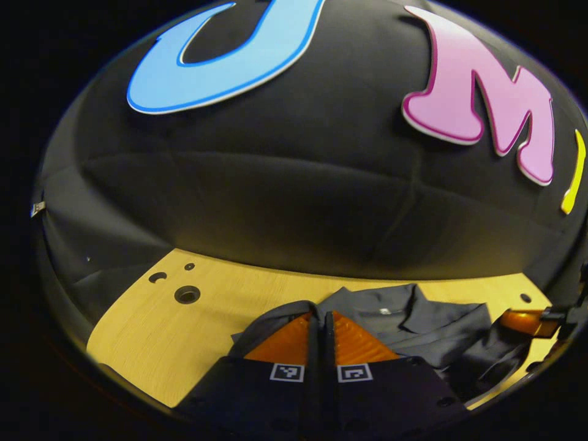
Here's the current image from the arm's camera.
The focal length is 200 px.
1. The dark grey collared garment located at [415, 324] is how far from the camera, in centimeters?
I'd estimate 22.1 centimetres.
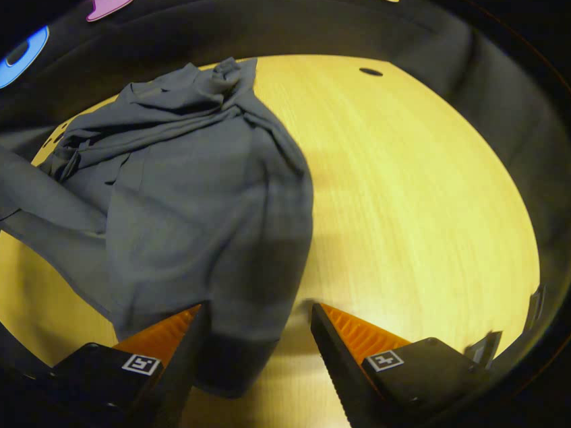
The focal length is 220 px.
2. The wooden table located at [414, 192] is how far from the camera, in centimeters?
I'd estimate 19.6 centimetres.
